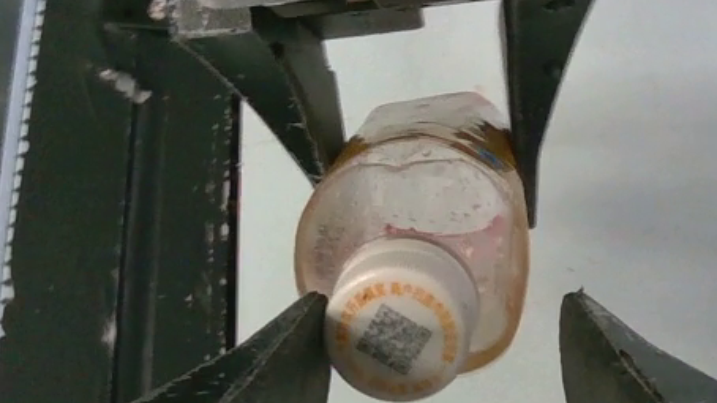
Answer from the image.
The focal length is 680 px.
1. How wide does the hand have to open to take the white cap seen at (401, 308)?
~2.9 cm
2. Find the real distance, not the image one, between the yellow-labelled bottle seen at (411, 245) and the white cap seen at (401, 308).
~1.4 cm
